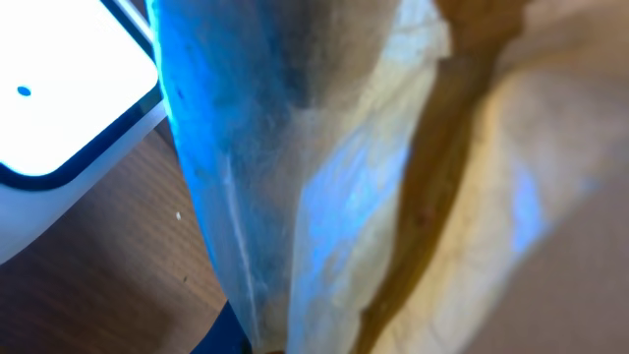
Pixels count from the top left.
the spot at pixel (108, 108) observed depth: 139 mm
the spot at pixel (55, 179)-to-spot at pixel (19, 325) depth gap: 30 mm
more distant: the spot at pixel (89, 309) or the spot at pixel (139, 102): The spot at pixel (89, 309)
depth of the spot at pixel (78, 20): 132 mm
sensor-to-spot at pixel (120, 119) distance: 142 mm
